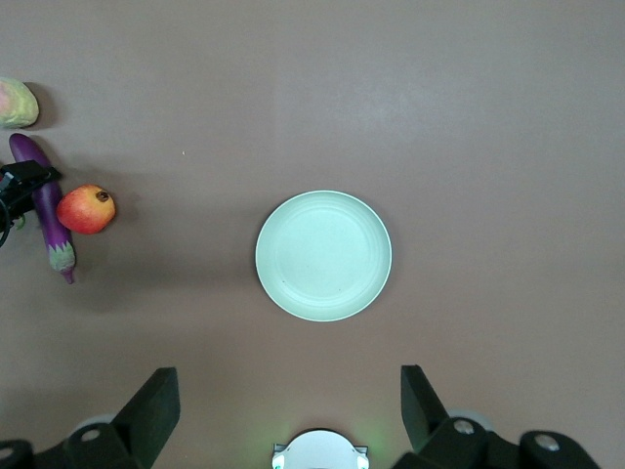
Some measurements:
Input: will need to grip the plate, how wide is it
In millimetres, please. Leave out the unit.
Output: 223
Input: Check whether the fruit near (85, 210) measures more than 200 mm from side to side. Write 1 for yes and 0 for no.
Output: 0
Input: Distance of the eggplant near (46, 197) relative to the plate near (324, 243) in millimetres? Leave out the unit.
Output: 445
